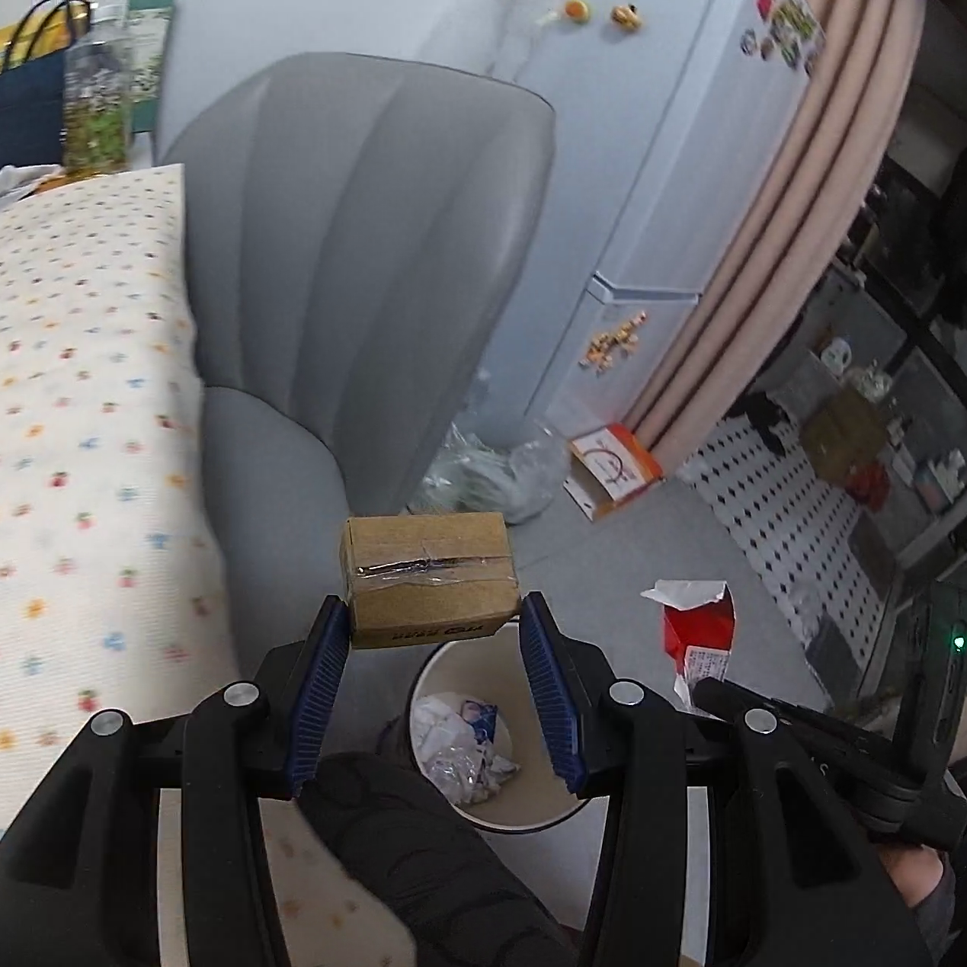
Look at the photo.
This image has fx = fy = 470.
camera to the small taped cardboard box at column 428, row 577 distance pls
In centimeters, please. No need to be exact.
12 centimeters
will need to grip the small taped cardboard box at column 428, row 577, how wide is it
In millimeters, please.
46 millimeters
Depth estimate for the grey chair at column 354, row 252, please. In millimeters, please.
435 millimeters
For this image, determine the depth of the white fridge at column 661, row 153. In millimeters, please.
573 millimeters
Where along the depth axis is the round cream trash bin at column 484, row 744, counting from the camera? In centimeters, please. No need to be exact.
62 centimeters
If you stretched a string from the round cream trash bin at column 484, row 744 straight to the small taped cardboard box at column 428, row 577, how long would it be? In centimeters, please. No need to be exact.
61 centimeters
